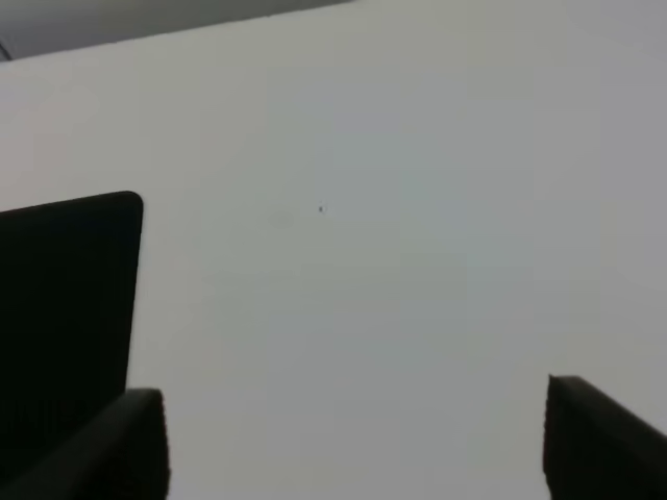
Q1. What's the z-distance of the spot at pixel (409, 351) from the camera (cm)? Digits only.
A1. 37.8

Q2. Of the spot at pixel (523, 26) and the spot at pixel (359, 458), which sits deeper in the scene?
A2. spot at pixel (523, 26)

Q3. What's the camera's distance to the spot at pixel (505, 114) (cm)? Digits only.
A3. 47.7

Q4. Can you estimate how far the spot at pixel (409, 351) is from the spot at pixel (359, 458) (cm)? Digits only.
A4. 7.0

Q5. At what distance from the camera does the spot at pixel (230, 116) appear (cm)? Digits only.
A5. 52.2

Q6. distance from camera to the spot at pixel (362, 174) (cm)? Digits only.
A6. 46.4

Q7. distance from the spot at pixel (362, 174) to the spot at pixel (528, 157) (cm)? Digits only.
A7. 11.9

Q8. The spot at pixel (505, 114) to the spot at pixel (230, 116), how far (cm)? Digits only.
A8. 22.0

